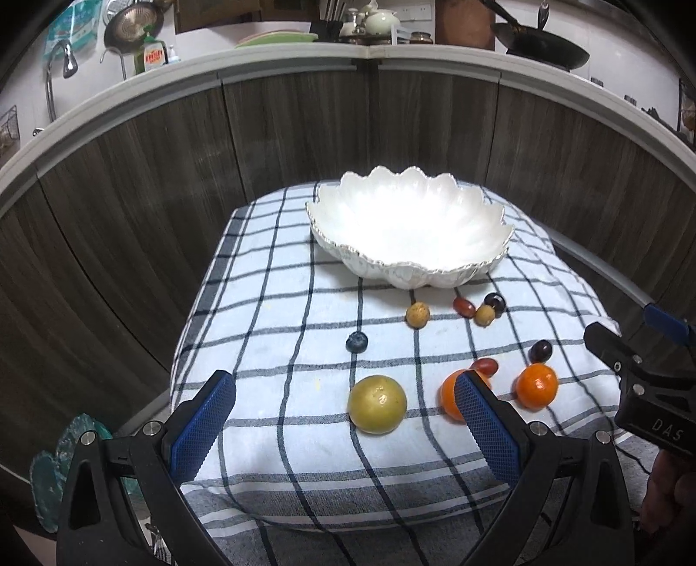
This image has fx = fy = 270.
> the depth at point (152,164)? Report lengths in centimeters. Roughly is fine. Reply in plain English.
Point (152,164) sits 36 cm from the camera.
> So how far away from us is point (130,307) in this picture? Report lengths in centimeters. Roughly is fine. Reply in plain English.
The distance from the camera to point (130,307) comes out to 45 cm.
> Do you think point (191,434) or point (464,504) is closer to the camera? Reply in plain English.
In the depth comparison of point (191,434) and point (464,504), the closer one is point (191,434).
